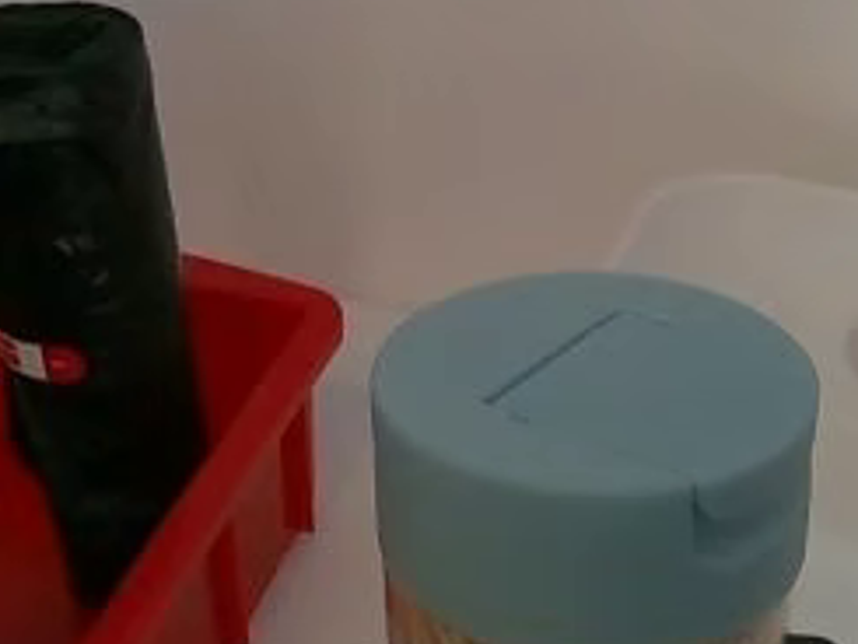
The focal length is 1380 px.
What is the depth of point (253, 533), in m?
0.362
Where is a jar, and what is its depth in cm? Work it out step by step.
Location: (593, 439)
Opposite edges: (390, 624), (782, 624)
Span in the image = 782 - 390 = 392 px
Physical span: about 4.0 cm
Depth = focal length * physical span / span in the image = 1380 * 4.0 / 392 = 14.1 cm
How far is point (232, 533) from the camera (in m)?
0.336
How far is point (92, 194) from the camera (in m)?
0.294
